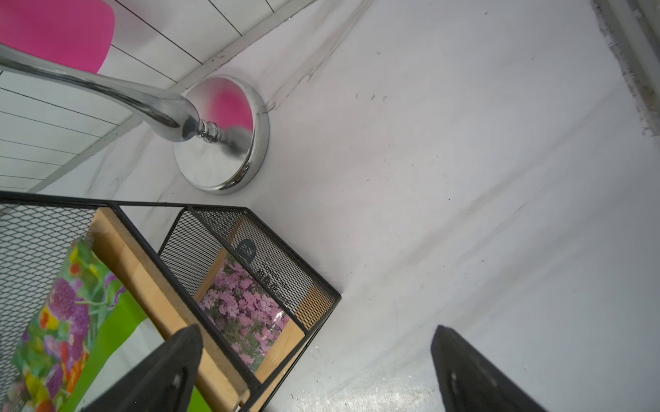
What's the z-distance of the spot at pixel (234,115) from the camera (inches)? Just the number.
11.7

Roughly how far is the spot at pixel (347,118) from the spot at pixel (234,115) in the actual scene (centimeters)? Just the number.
14.0

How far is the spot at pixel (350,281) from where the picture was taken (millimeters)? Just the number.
271

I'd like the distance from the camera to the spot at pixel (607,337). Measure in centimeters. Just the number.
20.8

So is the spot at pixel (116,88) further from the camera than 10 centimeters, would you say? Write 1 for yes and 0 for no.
1

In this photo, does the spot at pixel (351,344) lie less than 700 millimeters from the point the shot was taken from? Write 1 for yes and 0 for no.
1

